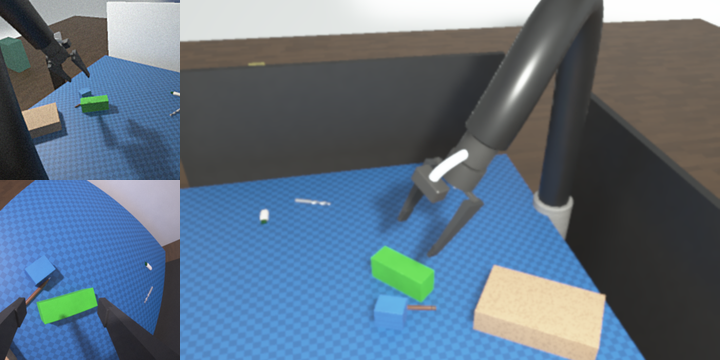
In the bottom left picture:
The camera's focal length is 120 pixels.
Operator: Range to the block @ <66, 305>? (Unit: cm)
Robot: About 21.7 centimetres
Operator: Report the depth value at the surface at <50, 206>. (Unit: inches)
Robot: About 11.8 inches
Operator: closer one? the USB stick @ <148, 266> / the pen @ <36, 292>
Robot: The pen
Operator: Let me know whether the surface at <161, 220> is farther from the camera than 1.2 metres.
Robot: Nope
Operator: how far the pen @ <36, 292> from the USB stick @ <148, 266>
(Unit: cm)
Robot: About 40.3 centimetres
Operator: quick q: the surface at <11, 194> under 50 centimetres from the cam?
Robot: Nope
